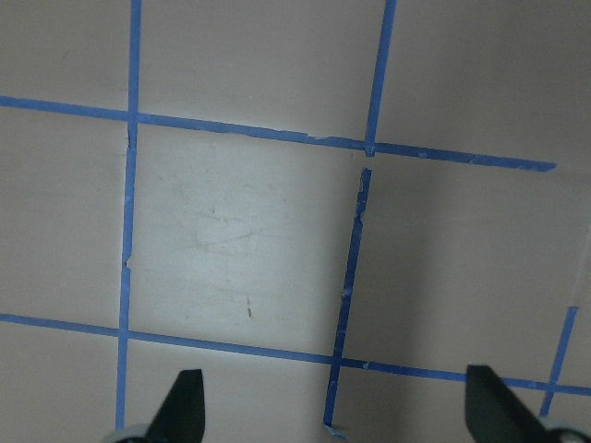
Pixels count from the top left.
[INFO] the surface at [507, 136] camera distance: 0.419 m
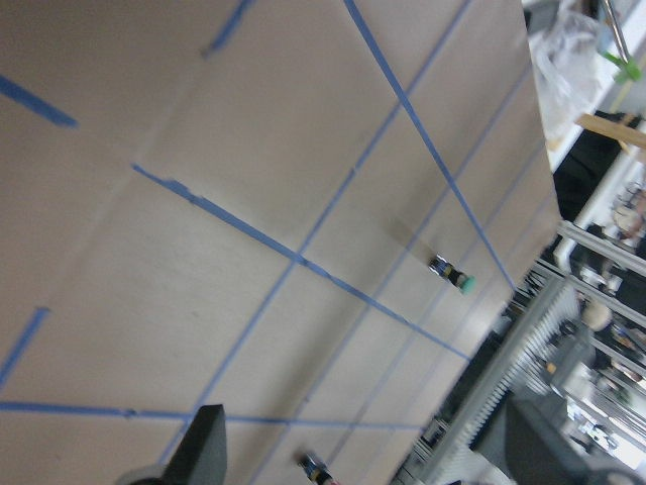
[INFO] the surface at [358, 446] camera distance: 1.114 m
